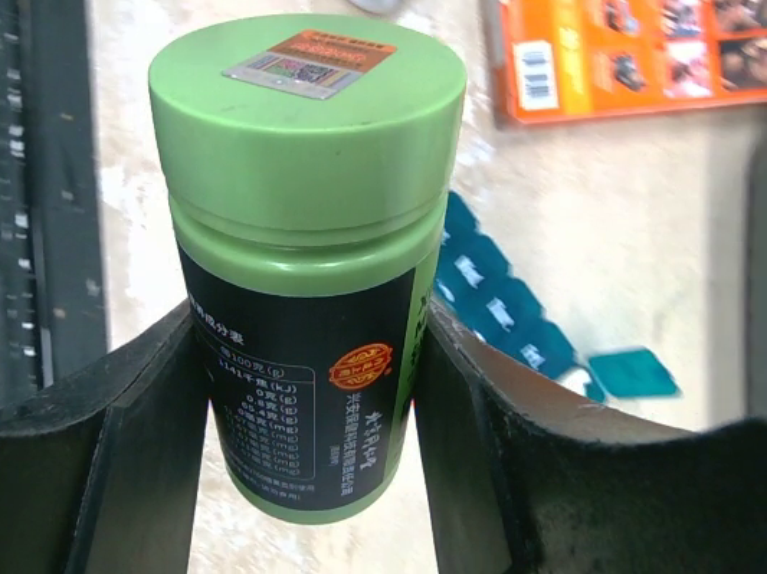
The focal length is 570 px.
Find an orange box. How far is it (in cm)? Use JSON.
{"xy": [633, 22], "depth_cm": 30.3}
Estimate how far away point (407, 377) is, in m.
0.12
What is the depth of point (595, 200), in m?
0.33
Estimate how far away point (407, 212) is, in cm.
8.4
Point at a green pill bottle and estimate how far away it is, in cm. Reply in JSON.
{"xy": [308, 128], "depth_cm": 7.0}
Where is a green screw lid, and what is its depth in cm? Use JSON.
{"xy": [340, 143], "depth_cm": 7.1}
